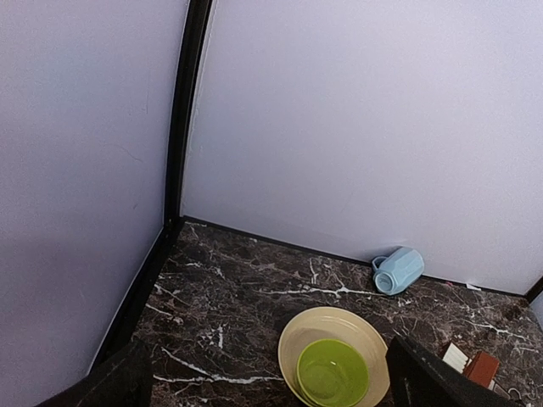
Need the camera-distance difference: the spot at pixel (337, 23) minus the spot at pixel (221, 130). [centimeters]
-13

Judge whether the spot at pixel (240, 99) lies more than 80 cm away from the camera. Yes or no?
no

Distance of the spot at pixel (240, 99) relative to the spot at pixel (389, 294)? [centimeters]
50

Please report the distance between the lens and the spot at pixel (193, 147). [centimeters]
55

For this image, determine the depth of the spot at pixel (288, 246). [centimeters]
63

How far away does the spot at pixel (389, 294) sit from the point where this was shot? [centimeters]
58

